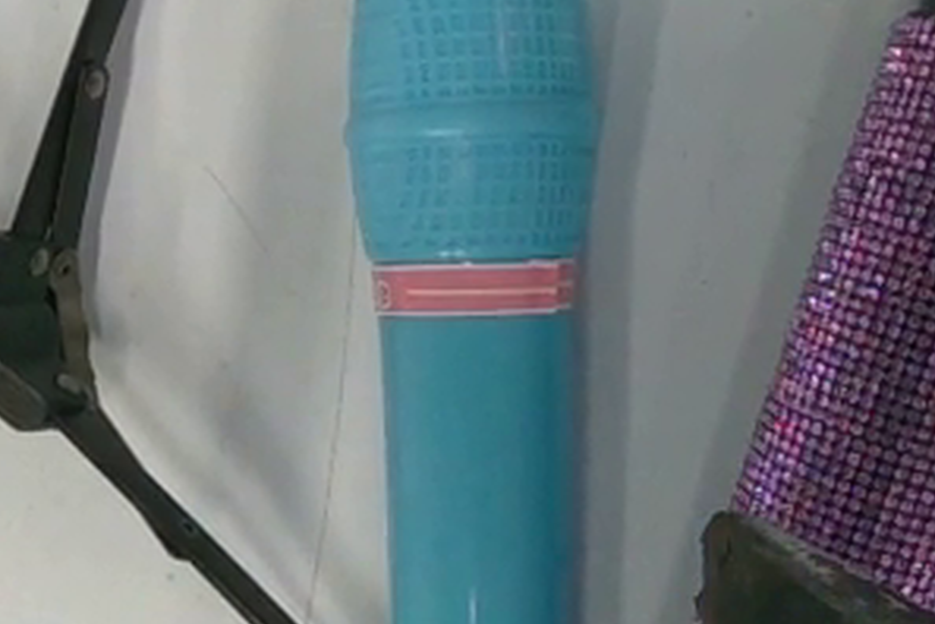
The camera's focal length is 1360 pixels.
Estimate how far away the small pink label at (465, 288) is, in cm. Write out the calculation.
Actual size ≈ 3.5 cm
Opposite edges: (376, 288), (574, 288)
Size in the image = 574 − 376 = 198 px
Distance = focal length × actual size / size in the image = 1360 × 3.5 / 198 = 24.0 cm
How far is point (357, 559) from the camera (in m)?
0.288
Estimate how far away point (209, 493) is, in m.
0.304
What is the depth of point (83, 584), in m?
0.322
